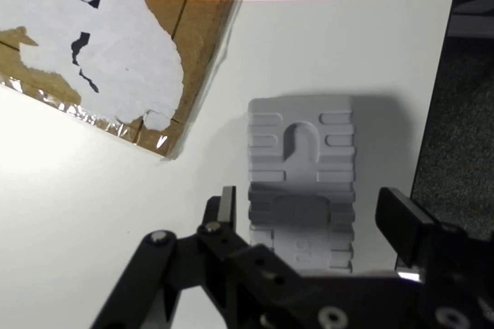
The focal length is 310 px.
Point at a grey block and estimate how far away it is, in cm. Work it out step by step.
Pixel: (300, 176)
Edge pixels: (249, 183), (353, 183)
Apparent size = 353 - 249 = 104 px
True size ≈ 5.0 cm
Distance = focal length × true size / apparent size = 310 × 5.0 / 104 = 14.9 cm
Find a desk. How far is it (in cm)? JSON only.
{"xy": [73, 206], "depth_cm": 23.1}
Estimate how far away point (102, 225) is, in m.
0.232
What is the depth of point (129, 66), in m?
0.202
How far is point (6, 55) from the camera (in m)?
0.209
